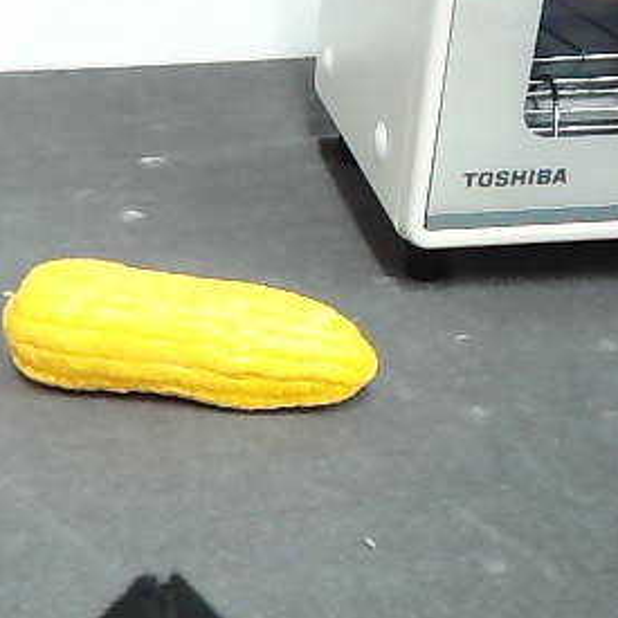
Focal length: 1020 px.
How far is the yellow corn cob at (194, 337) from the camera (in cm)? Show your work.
True size ≈ 13.4 cm
Edge pixels: (3, 315), (375, 358)
Size in the image = √((375 − 3)² + (358 − 315)²) = 374 px
Depth = focal length × true size / size in the image = 1020 × 13.4 / 374 = 36.5 cm
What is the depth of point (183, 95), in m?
0.666
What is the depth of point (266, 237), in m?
0.487
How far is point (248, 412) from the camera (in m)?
0.364
